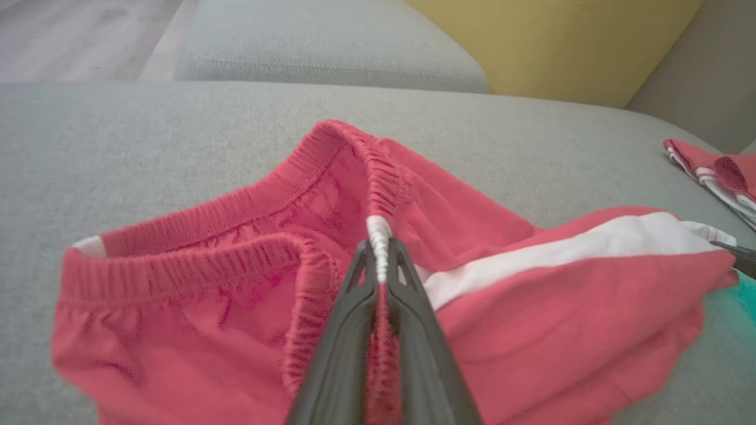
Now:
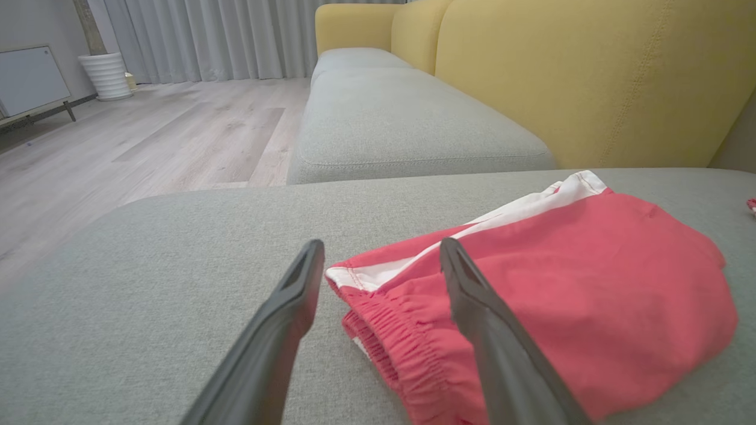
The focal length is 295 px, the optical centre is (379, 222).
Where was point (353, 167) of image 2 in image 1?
[261, 69]
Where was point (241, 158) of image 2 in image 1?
[123, 56]
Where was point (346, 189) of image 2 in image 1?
[243, 90]
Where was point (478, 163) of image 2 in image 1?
[412, 80]
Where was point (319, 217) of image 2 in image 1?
[197, 122]
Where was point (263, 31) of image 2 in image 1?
out of view
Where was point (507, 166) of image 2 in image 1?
[442, 88]
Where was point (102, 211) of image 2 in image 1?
out of view
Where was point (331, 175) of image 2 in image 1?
[231, 77]
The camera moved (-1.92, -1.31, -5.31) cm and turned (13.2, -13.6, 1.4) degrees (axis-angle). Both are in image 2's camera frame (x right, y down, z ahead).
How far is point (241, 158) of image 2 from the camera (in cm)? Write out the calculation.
In image 1: (123, 56)
Lens distortion: too large to triangulate
Depth ≈ 140.4 cm
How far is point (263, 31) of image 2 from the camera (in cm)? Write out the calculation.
In image 1: out of view, so can't triangulate
Depth ≈ 305.0 cm
